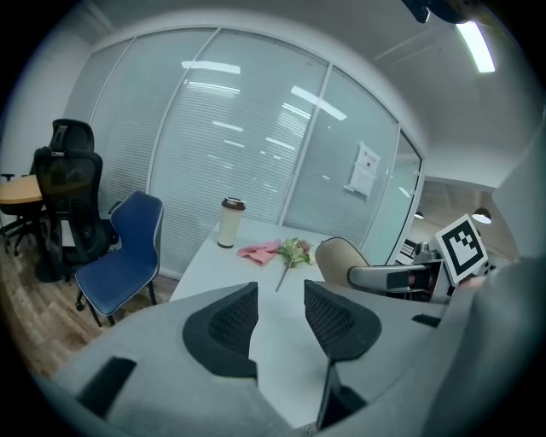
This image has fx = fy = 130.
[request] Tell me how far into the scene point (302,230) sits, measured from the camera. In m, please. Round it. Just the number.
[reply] 1.10
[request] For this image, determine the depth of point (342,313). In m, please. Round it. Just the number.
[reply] 0.06
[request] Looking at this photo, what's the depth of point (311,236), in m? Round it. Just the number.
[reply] 0.98
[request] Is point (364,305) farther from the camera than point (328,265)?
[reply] no
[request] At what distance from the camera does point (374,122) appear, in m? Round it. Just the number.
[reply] 0.96
